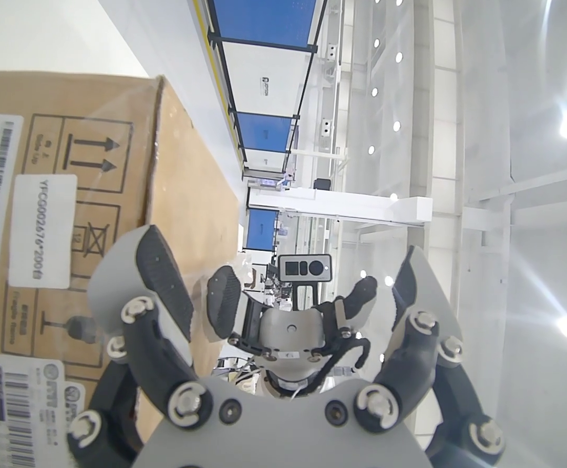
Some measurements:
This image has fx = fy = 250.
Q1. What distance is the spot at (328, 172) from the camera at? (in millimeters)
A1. It's roughly 6886 millimeters from the lens.

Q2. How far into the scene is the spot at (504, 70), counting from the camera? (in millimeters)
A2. I'd say 3994 millimeters.

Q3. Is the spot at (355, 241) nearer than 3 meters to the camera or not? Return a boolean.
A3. false

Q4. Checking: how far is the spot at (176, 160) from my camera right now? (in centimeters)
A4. The camera is 13.6 centimeters from the spot at (176, 160).

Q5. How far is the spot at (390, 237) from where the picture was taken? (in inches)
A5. Roughly 241.9 inches.

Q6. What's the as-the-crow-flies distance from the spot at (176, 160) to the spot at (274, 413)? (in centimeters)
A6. 12.8 centimeters

